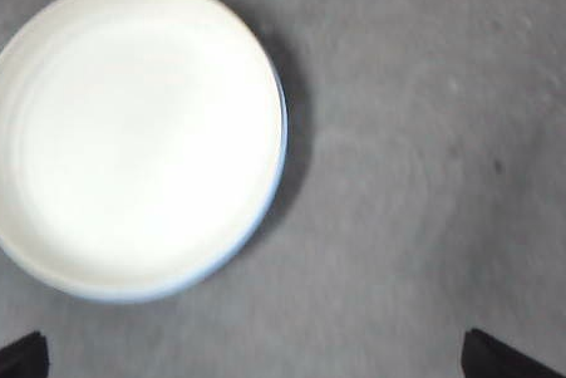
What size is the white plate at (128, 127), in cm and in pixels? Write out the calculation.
Real span ~ 20.3 cm
Edges: (11, 257), (244, 25)
Apparent span = sqrt((244 - 11)**2 + (257 - 25)**2) = 329 px
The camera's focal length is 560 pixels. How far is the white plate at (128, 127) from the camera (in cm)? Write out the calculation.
Depth = focal length * real span / apparent span = 560 * 20.3 / 329 = 34.6 cm
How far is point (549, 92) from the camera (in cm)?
31.8
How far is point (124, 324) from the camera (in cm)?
35.8
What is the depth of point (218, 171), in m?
0.349
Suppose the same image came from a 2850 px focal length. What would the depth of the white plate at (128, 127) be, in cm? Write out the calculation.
Depth = focal length * real span / apparent span = 2850 * 20.3 / 329 = 175.9 cm
